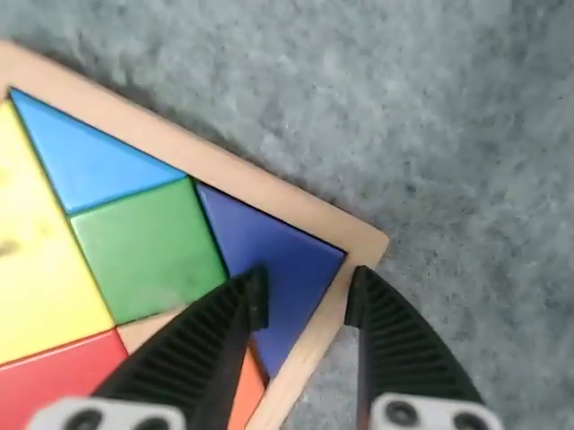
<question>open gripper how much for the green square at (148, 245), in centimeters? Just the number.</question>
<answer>3.5</answer>
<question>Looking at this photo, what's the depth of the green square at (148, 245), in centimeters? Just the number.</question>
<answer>11.5</answer>
